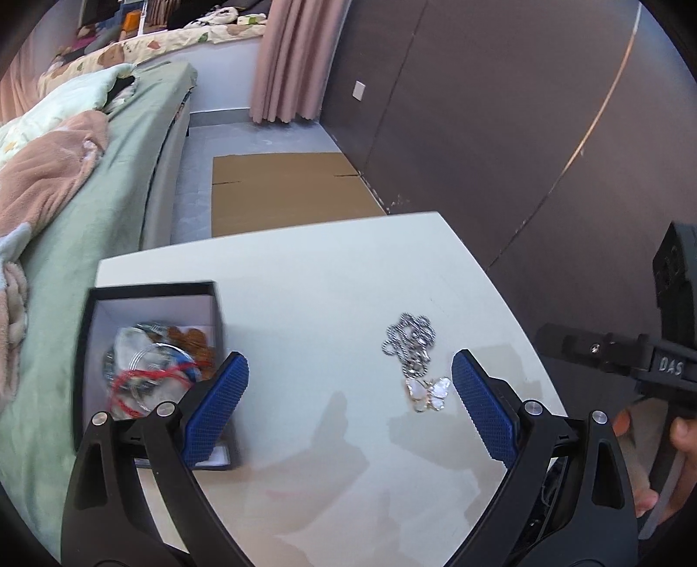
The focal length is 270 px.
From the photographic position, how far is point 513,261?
0.615 metres

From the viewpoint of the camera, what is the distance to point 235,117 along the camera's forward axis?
132.6 cm

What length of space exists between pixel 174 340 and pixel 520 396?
1.064 ft

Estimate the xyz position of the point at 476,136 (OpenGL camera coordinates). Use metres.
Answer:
(0.368, 0.414, -0.630)

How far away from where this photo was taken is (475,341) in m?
0.254

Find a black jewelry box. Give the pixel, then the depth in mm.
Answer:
[150,349], 140 mm

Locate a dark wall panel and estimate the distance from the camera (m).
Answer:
(501, 131), 0.552 m

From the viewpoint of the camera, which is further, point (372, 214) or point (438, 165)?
point (372, 214)

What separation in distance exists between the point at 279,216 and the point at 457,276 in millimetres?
776

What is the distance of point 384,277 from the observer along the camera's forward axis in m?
0.278

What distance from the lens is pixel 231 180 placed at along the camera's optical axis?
1.008 meters

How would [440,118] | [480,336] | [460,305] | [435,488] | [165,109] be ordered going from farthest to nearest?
1. [440,118]
2. [165,109]
3. [460,305]
4. [480,336]
5. [435,488]

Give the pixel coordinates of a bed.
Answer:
(100, 183)

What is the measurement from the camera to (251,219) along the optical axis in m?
0.903

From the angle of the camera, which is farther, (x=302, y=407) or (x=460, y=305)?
(x=460, y=305)

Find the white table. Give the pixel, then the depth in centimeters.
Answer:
(314, 271), 26.0 centimeters

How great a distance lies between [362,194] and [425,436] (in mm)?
1087

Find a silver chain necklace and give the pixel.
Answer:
(410, 345)

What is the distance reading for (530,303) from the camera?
582mm

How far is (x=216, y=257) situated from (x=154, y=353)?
0.121m

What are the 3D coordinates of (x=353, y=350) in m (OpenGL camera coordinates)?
(0.004, -0.059, -0.221)

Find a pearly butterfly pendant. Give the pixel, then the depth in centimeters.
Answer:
[429,394], 21.0 centimeters

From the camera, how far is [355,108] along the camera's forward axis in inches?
45.40
